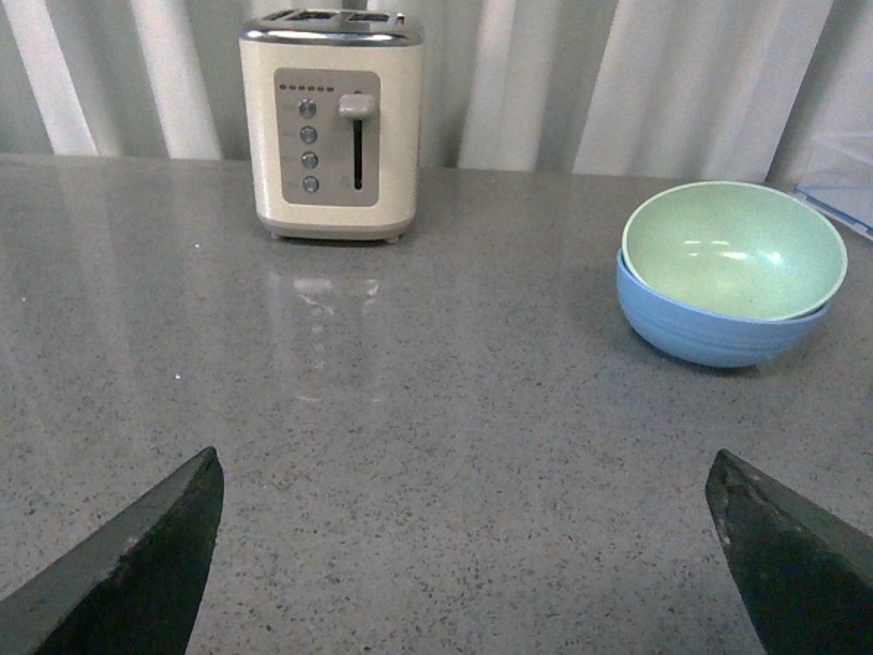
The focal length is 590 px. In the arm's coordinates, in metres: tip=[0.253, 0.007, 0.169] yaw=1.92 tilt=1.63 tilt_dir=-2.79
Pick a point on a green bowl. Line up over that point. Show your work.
Green bowl: pixel (734, 249)
Where the gripper would land: below the image
Error right in the image ≈ 0.242 m
Error up in the image ≈ 0.341 m
Image right, in the arm's axes = (cos(yaw), sin(yaw)) = (cos(1.92), sin(1.92)) = (-0.342, 0.940)
Image up, in the arm's axes = (-sin(yaw), cos(yaw)) = (-0.940, -0.342)
Move = error right · image right + error up · image up = 0.242 · (-0.342, 0.940) + 0.341 · (-0.940, -0.342) = (-0.403, 0.111) m
Target = tip + move = (0.253, 0.007) + (-0.403, 0.111) = (-0.150, 0.118) m
Length of the move = √((-0.403)² + 0.111²) = 0.418 m
Lined up before moving (within 0.02 m)? 0.418 ≥ 0.02, so no
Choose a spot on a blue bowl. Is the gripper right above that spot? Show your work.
Blue bowl: pixel (702, 337)
Where the gripper would land: below the image
Error right in the image ≈ 0.177 m
Error up in the image ≈ 0.241 m
Image right, in the arm's axes = (cos(yaw), sin(yaw)) = (cos(1.92), sin(1.92)) = (-0.342, 0.940)
Image up, in the arm's axes = (-sin(yaw), cos(yaw)) = (-0.940, -0.342)
Move = error right · image right + error up · image up = 0.177 · (-0.342, 0.940) + 0.241 · (-0.940, -0.342) = (-0.287, 0.084) m
Target = tip + move = (0.253, 0.007) + (-0.287, 0.084) = (-0.034, 0.091) m
Length of the move = √((-0.287)² + 0.084²) = 0.299 m
Lined up (within 0.02 m)? 0.299 ≥ 0.02, so no
